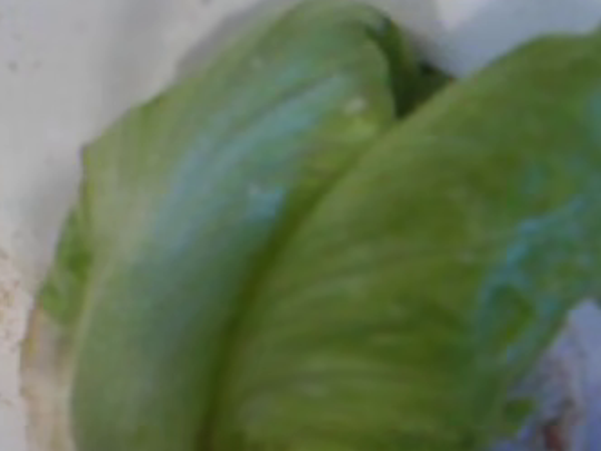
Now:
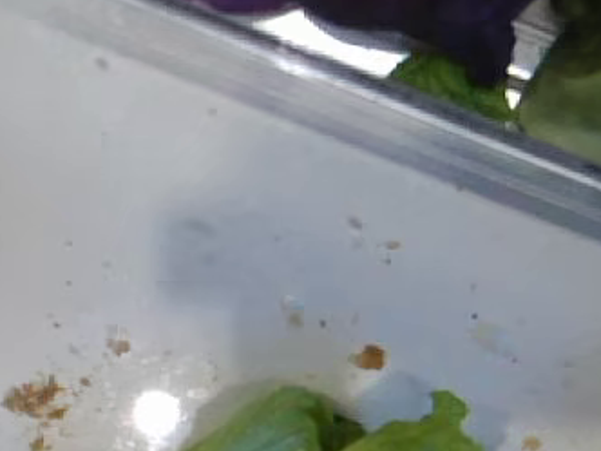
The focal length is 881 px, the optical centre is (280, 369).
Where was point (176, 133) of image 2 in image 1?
out of view
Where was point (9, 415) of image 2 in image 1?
out of view
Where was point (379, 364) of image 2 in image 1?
out of view
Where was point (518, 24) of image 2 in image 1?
out of view
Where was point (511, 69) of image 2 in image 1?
out of view
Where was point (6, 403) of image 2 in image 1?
out of view
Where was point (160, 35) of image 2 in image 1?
out of view
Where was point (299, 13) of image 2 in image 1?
out of view
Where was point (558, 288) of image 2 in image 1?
out of view
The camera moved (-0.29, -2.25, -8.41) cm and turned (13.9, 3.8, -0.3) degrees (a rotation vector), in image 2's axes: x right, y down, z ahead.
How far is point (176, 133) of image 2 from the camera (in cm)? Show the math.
Same point in image 1: out of view, so can't triangulate
Estimated depth ~ 20.3 cm
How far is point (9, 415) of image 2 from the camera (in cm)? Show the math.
Same point in image 1: out of view, so can't triangulate
Estimated depth ~ 22.0 cm
